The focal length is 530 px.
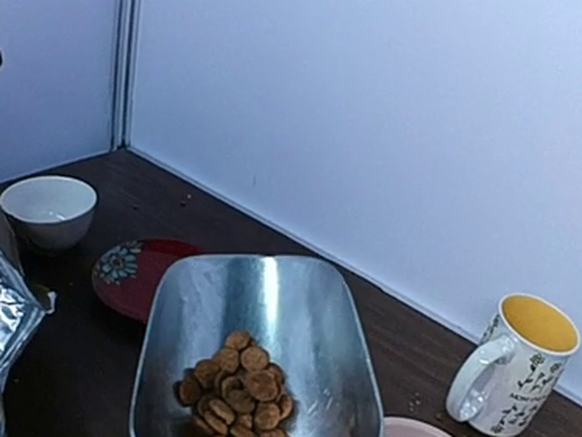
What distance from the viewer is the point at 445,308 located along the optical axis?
2.109 feet

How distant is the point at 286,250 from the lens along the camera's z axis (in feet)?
2.304

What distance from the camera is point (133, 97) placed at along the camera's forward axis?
0.892 m

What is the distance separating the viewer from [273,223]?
2.517 feet

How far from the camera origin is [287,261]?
0.182 metres

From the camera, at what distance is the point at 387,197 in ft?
2.154

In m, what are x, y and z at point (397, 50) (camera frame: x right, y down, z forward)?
(0.127, -0.199, 0.599)

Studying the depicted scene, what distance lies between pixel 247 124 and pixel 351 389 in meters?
0.658

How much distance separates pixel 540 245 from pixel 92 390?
1.608 feet

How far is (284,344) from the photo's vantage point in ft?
0.530

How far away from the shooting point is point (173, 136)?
85.9cm

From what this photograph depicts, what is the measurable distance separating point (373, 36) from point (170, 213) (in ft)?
1.180

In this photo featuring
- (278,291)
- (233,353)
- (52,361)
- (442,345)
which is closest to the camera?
(233,353)

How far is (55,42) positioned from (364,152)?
1.690ft

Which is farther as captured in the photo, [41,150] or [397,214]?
[41,150]

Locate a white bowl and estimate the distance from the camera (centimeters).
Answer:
(47, 208), 61.1 centimeters

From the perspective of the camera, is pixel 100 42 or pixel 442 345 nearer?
pixel 442 345

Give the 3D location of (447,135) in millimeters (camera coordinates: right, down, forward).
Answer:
(180, -97, 591)
